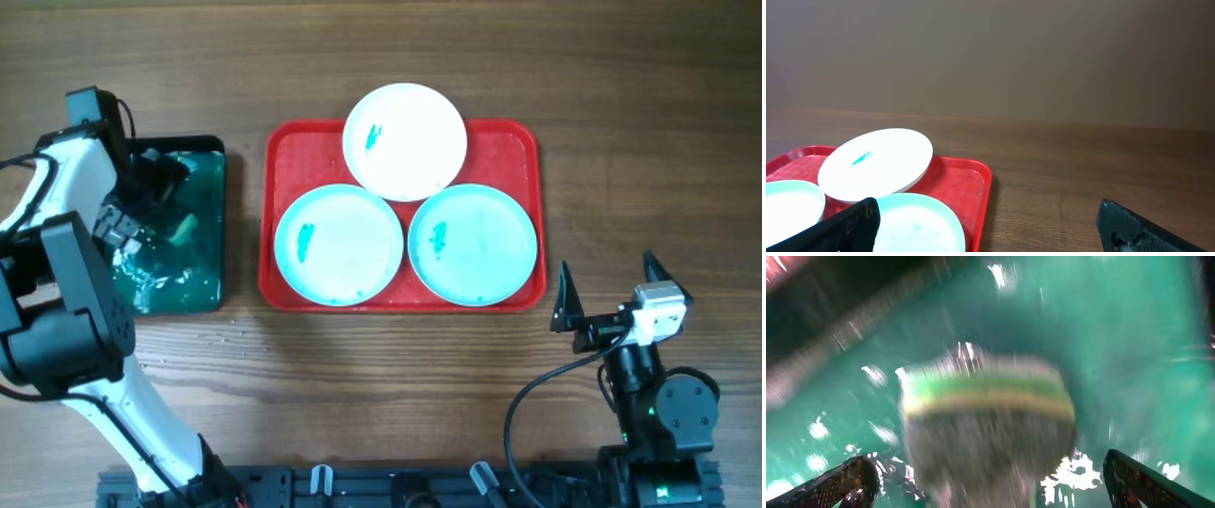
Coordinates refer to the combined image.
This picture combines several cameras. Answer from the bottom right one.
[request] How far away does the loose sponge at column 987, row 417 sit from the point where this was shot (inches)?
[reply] about 3.7 in
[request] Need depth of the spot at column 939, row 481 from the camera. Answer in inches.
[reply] about 4.0 in
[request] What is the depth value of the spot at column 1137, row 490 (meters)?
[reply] about 0.074 m
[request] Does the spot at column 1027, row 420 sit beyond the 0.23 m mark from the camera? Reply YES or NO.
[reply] NO
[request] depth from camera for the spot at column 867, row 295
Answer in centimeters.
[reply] about 7.4 cm
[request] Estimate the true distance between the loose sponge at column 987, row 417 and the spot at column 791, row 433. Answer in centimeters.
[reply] about 7.7 cm
